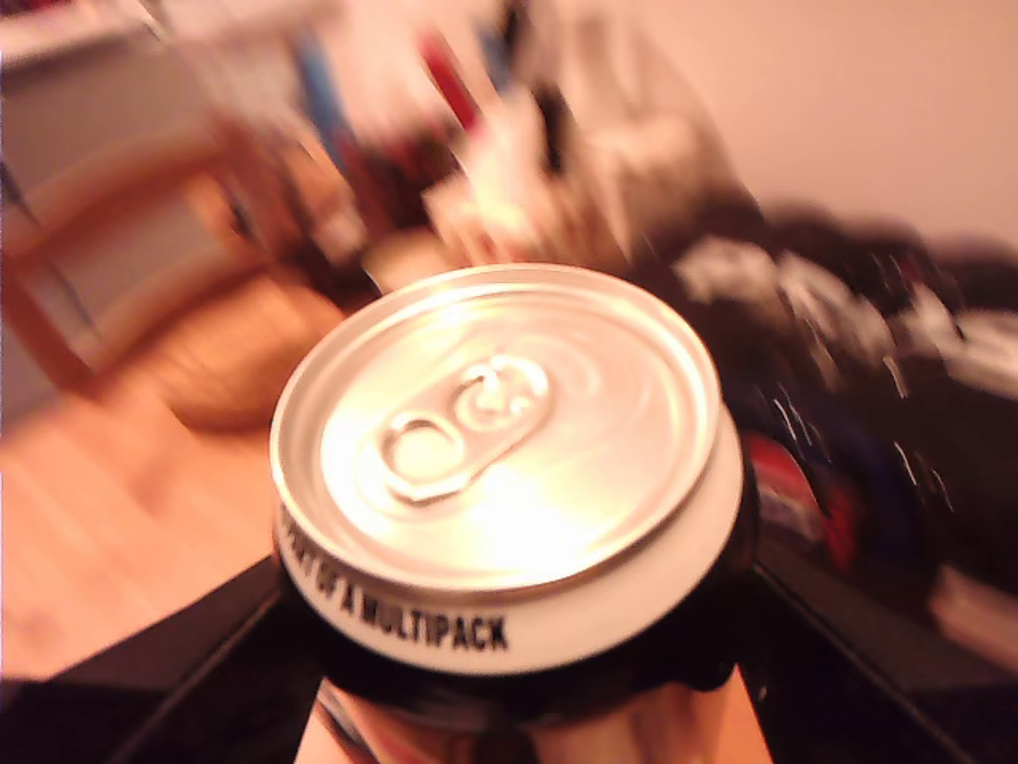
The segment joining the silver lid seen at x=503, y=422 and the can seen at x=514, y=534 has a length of 14 mm.
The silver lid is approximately 50 mm in width.
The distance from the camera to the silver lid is 79 mm.
